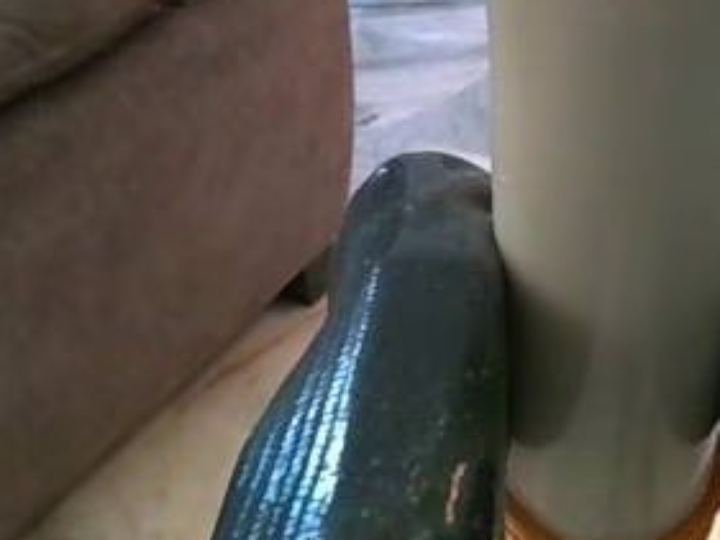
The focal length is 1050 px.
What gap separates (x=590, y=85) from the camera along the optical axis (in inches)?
2.48

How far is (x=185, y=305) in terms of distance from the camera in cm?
101.9

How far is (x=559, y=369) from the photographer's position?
0.081 metres

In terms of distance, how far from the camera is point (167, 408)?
3.848ft

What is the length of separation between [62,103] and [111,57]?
2.27 inches

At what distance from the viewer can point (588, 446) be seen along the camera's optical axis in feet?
0.286

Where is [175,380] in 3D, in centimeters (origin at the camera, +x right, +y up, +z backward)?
(-17.4, -10.3, -106.3)

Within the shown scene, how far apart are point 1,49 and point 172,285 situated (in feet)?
0.864

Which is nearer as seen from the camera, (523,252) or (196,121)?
(523,252)

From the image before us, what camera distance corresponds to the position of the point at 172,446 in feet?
3.721

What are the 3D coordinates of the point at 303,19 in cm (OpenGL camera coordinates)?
(-5.6, 25.0, -103.4)

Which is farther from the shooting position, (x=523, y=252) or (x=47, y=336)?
(x=47, y=336)

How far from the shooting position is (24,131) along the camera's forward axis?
850 millimetres

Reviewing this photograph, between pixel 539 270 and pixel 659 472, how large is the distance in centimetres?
2.6

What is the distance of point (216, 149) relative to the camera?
0.982m

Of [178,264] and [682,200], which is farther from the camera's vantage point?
[178,264]

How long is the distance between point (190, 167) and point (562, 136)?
91.6 centimetres

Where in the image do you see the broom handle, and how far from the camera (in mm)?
(659, 47), 59 mm
